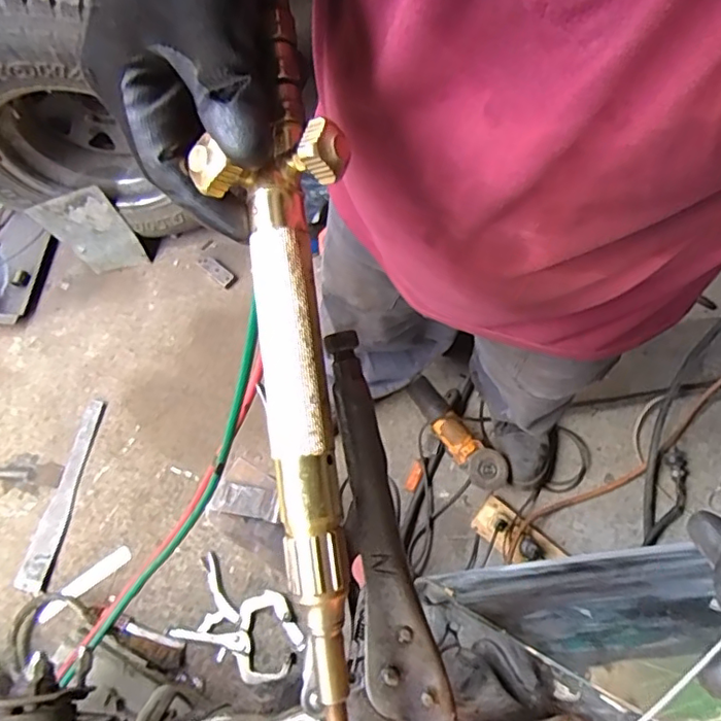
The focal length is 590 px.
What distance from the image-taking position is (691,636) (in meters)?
0.299

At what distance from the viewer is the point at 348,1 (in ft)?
1.088

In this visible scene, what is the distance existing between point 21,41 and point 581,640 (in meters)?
1.224

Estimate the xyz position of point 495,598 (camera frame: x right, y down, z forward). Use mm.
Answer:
(85, 146, 384)

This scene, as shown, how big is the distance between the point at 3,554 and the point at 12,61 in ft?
3.376

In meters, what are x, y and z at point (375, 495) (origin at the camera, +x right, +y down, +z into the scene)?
(0.008, 0.063, 0.290)

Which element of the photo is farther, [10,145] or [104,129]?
[104,129]

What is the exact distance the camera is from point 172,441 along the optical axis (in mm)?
1434

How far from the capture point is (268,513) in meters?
1.066

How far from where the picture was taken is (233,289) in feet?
5.147

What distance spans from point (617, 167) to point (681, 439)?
1220 millimetres

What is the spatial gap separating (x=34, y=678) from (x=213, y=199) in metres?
0.821

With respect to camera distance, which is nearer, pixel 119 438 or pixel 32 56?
pixel 32 56

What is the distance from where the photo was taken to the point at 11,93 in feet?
3.832

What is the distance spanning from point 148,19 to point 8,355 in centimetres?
156.3

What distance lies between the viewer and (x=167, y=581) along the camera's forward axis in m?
1.329

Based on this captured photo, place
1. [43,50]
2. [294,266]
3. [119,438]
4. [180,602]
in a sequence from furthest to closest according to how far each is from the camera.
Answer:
1. [119,438]
2. [180,602]
3. [43,50]
4. [294,266]

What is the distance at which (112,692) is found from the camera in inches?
46.07

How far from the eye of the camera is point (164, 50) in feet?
0.802

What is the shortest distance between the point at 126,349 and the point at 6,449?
345 mm

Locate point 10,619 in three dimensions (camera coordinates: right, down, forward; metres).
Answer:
(-0.725, 0.530, 1.325)

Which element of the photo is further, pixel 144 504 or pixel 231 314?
pixel 231 314

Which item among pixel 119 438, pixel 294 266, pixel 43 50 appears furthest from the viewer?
pixel 119 438
